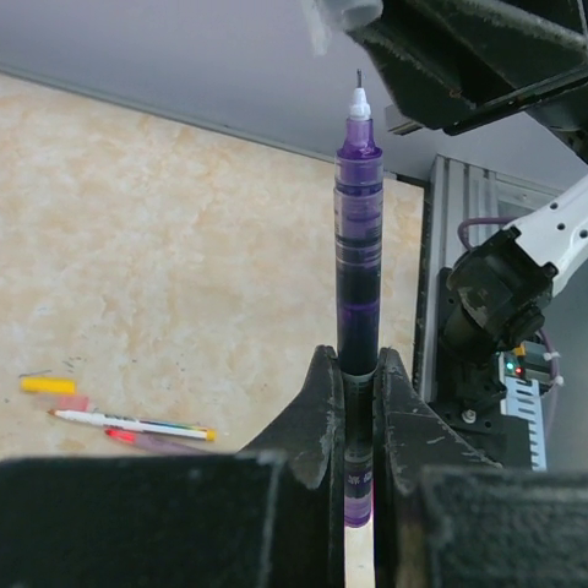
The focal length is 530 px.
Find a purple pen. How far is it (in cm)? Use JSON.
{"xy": [359, 156], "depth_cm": 9.8}
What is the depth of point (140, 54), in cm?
68.8
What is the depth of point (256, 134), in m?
0.759
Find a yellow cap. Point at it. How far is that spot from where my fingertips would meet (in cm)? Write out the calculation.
Where the fingertips would meet: at (362, 363), depth ≈ 14.9 cm
Yellow cap: at (34, 385), depth ≈ 43.2 cm
Forward = object depth - fingertip depth = 43.2 - 14.9 = 28.3 cm
Right of the fingertips ≈ -27.0 cm
Down from the fingertips ≈ 5.6 cm
Distance = sqrt(forward^2 + right^2 + down^2) = sqrt(28.3^2 + (-27.0)^2 + 5.6^2) = 39.5 cm
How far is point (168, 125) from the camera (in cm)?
66.8
